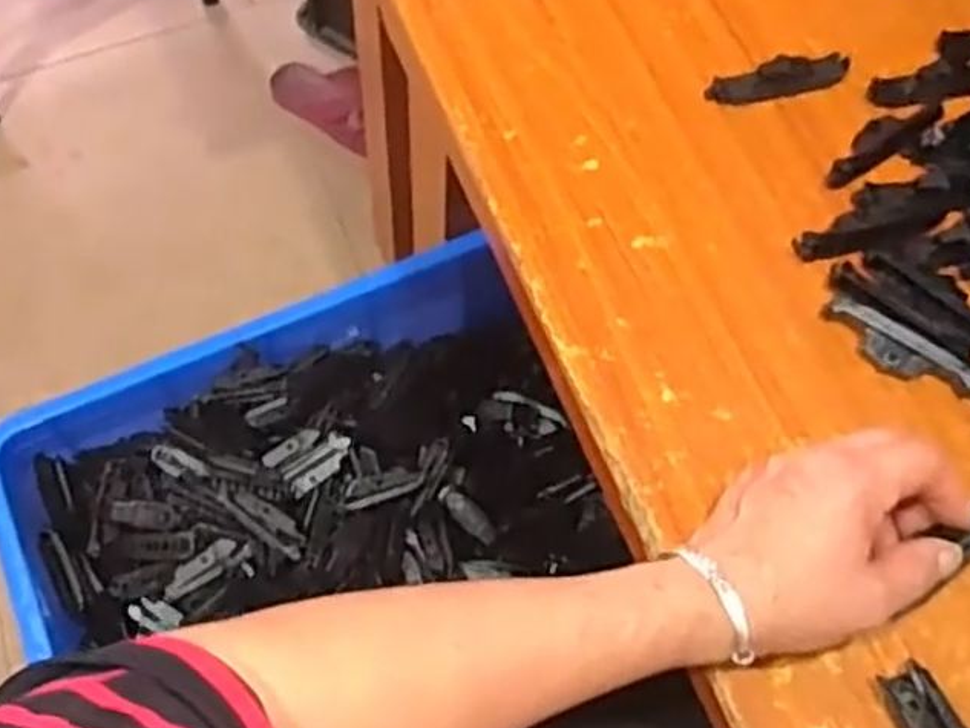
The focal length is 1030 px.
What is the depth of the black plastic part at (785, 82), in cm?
59.2
